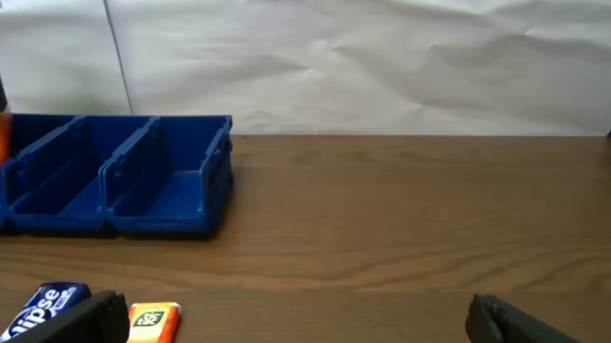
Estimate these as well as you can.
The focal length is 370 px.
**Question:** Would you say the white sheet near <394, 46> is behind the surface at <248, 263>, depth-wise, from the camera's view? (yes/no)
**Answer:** yes

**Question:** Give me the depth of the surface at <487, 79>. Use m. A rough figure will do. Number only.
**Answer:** 0.65

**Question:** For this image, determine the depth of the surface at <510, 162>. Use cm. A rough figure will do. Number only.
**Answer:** 58

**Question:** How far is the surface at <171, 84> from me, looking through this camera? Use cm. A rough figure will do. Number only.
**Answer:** 64

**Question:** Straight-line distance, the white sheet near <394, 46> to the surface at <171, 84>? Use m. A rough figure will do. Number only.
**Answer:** 0.39

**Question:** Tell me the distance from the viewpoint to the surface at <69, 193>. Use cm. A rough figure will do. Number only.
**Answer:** 47

